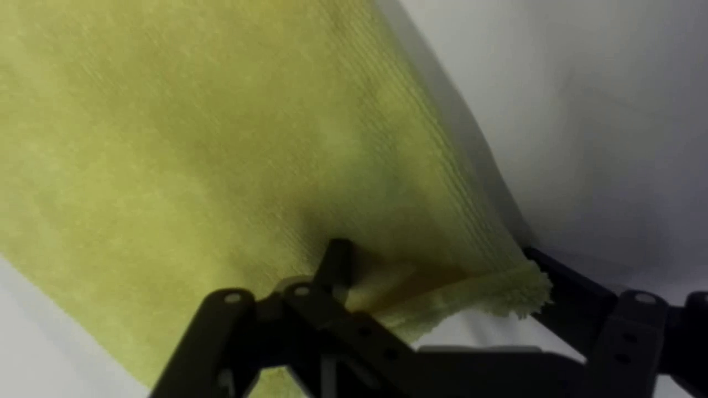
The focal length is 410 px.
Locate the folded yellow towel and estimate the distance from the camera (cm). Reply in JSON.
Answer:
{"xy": [155, 139], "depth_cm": 14.4}

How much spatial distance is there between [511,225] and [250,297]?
0.307 ft

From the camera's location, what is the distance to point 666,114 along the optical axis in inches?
5.08

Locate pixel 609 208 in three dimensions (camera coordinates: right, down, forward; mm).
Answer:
(88, 3, 141)

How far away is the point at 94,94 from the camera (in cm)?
14.2

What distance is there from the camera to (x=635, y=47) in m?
0.12

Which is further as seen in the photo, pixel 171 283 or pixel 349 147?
pixel 171 283

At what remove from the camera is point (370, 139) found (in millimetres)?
129

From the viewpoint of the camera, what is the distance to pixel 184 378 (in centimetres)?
8.4

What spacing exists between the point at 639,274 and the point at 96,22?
206mm

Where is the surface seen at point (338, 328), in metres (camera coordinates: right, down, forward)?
(-0.004, 0.029, 0.094)

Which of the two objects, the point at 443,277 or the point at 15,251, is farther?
the point at 15,251

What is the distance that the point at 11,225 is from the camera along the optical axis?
17.2 centimetres

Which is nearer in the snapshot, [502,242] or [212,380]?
[212,380]

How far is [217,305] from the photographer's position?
109 mm

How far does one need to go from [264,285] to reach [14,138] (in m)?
0.11

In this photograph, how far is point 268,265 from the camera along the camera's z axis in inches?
6.09
